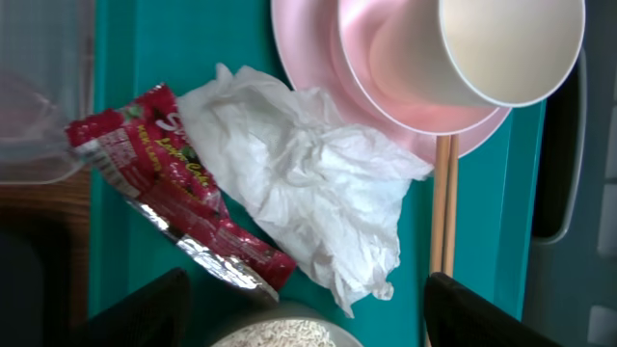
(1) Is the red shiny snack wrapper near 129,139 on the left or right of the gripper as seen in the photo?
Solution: Left.
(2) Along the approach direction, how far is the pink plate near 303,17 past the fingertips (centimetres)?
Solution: 14 centimetres.
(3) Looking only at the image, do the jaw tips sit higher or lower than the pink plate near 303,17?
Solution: Lower.
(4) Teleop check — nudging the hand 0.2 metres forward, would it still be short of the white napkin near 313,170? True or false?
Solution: False.
